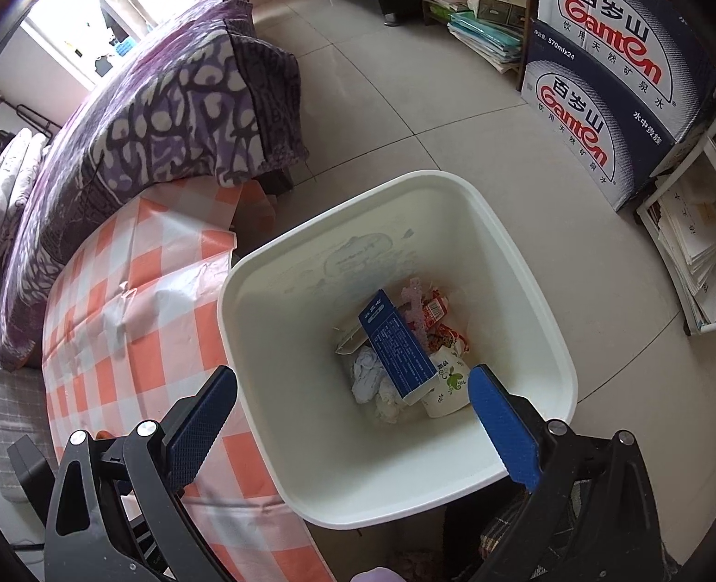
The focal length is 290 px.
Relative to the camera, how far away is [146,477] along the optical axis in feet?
0.14

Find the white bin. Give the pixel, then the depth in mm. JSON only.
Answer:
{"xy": [336, 460], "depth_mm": 247}

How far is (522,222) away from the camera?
1.444ft

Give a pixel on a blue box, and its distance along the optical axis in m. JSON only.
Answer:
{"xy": [398, 349], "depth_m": 0.333}

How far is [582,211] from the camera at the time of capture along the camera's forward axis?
0.41m

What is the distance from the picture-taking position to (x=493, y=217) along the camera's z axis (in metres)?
0.18

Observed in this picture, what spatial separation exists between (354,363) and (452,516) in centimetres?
29.1

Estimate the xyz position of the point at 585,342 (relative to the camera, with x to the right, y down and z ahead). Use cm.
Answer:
(38.7, 8.8, 36.6)

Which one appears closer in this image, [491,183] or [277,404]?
[277,404]

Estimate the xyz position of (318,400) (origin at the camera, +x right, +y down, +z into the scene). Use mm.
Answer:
(-43, 119, 294)

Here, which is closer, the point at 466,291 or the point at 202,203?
the point at 466,291

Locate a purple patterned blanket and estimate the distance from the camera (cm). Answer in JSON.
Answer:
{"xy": [169, 108], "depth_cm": 26.3}

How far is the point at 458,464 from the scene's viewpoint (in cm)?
18.2

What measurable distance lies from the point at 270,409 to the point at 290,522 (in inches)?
3.87

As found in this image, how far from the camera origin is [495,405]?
8.3cm

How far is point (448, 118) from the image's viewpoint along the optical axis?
0.53 meters

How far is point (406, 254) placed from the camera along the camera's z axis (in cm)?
31.2

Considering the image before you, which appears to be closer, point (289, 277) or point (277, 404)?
point (277, 404)

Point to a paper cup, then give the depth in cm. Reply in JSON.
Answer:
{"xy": [447, 386], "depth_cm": 33.6}

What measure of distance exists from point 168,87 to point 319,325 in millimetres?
406

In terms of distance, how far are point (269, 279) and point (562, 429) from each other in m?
0.23
